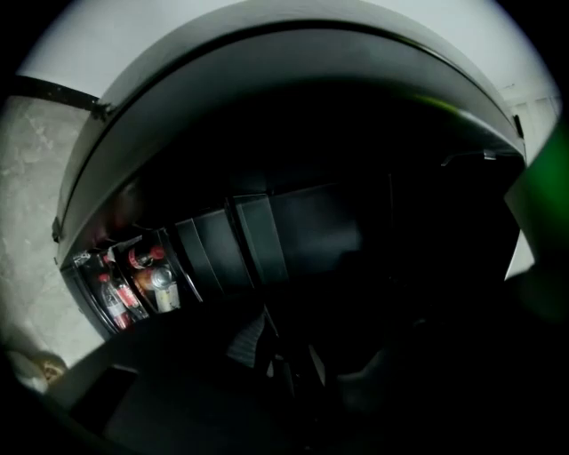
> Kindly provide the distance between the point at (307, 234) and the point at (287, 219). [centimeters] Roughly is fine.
7 cm.
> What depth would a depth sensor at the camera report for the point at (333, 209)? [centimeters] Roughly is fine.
33 cm.
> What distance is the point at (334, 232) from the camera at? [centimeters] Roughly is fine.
35 cm.
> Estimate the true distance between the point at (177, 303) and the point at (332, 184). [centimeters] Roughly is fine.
54 cm.
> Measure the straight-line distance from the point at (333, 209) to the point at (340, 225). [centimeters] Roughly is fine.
5 cm.
